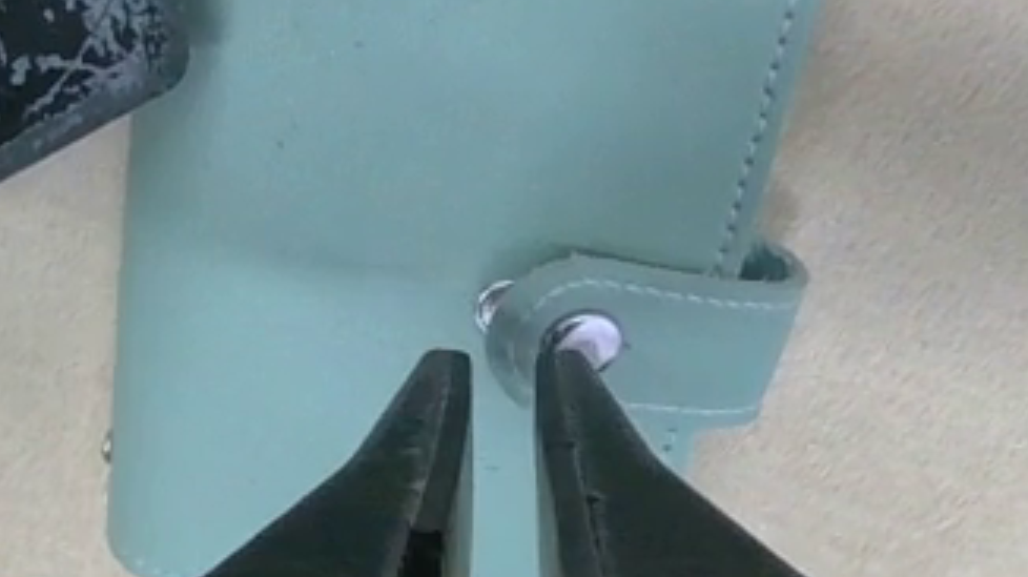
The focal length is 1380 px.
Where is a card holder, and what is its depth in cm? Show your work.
Location: (449, 152)
Edges: (126, 192), (803, 270)
Span in pixels = √((803 − 126)² + (270 − 192)²) = 681 px
True span ≈ 8.6 cm
Depth = focal length × true span / span in pixels = 1380 × 8.6 / 681 = 17.4 cm
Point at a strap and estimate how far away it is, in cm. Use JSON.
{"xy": [701, 323], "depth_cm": 16.6}
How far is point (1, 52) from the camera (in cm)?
12.7
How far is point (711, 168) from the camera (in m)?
0.159
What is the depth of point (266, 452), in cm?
18.0
